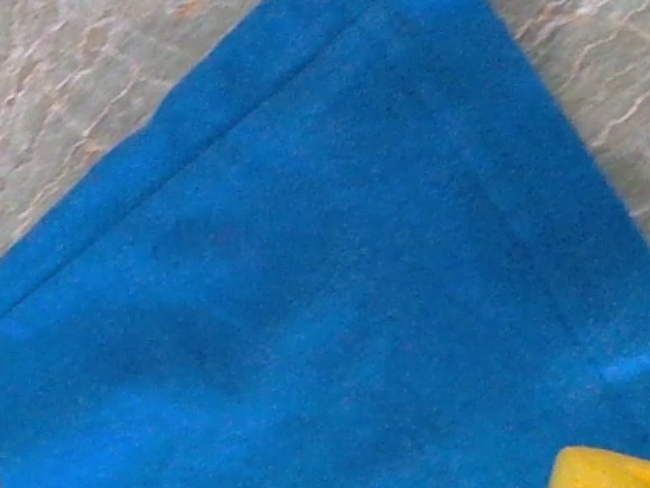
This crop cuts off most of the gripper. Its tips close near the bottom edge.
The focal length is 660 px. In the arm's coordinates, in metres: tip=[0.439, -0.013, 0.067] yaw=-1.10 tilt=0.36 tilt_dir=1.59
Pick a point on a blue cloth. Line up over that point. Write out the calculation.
Blue cloth: at (275, 381)
Where the gripper would land: (340, 345)
Gap right in the picture ≈ -0.014 m
Gap up in the picture ≈ -0.011 m
Picture right, in the arm's axes = (cos(yaw), sin(yaw)) = (cos(-1.10), sin(-1.10)) = (0.454, -0.891)
Picture up, in the arm's axes = (-sin(yaw), cos(yaw)) = (0.891, 0.454)
Move = gap right × picture right + gap up × picture up = -0.014 × (0.454, -0.891) + (-0.011) × (0.891, 0.454) = (-0.016, 0.007) m
Target = tip + move = (0.439, -0.013) + (-0.016, 0.007) = (0.423, -0.006) m
Length of the move = √((-0.016)² + 0.007²) = 0.017 m
Lined up before moving (within 0.02 m)? 0.017 < 0.02, so yes
